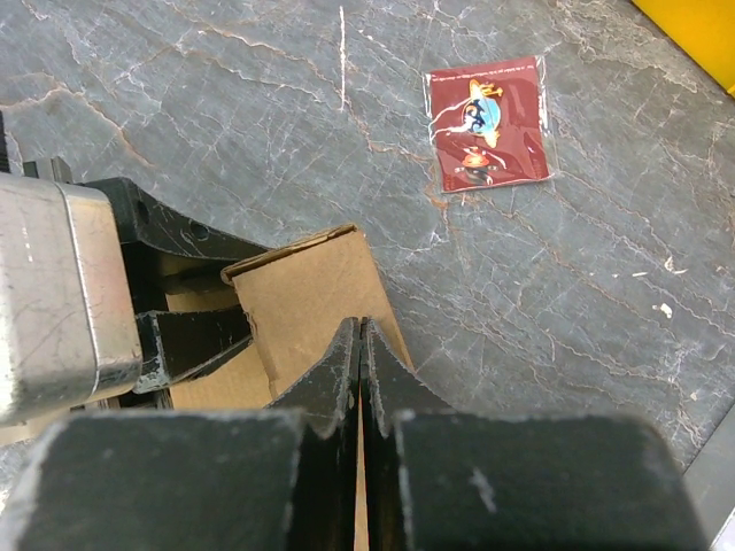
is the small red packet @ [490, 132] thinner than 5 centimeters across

No.

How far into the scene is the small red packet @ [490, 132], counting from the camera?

It's 251 millimeters away.

